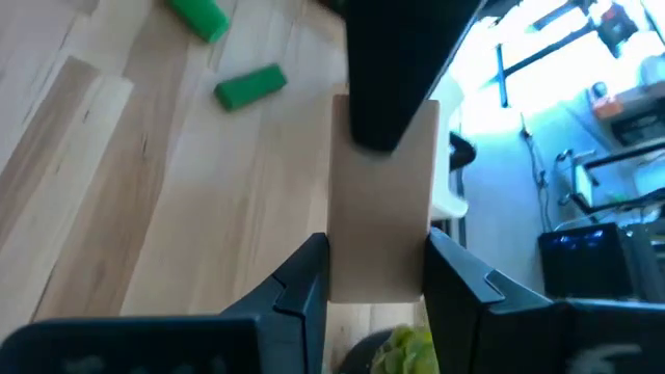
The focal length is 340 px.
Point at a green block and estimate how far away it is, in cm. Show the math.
Location: (239, 91)
Endpoints: (246, 74), (255, 100)
Span in pixels = sqrt((255 - 246)**2 + (100 - 74)**2) = 28 px
Actual span ~ 2.6 cm
Distance from the camera = focal length * actual span / span in pixels = 340 * 2.6 / 28 = 31.6 cm
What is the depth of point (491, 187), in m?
2.447
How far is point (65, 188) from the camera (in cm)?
22.7
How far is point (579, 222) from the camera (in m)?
3.130
